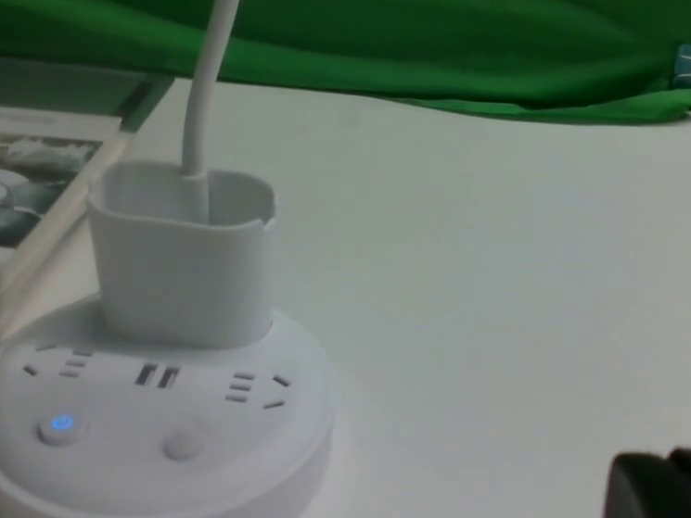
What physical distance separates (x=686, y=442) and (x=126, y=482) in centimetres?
23.0

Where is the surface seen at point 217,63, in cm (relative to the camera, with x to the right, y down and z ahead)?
(-4.4, -6.8, 29.6)

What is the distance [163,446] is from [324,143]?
33.5 cm

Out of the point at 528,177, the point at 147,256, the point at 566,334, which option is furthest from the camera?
the point at 528,177

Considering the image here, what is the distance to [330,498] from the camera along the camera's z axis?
312 millimetres

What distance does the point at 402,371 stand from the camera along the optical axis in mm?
379

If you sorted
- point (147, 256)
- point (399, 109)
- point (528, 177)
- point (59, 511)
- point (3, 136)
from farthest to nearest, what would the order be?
point (399, 109) → point (528, 177) → point (3, 136) → point (147, 256) → point (59, 511)

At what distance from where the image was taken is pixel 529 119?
2.121 ft

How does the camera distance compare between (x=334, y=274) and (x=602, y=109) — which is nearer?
(x=334, y=274)

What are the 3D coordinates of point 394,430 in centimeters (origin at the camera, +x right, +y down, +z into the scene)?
(2.0, 7.1, 34.6)

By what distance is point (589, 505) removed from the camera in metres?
0.317

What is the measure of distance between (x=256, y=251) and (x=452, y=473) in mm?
116

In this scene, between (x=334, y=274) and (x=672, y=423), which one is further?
(x=334, y=274)

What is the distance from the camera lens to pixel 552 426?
354 mm

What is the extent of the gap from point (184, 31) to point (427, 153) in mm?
221

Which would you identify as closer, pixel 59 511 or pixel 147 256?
pixel 59 511

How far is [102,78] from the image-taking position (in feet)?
2.110

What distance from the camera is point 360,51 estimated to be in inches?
26.38

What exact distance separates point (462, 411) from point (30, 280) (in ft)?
0.686

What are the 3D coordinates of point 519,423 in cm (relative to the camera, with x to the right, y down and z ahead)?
(7.4, 7.0, 35.5)

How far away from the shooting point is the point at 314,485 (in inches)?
12.03

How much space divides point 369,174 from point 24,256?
0.789 ft

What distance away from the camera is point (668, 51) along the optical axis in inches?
25.55
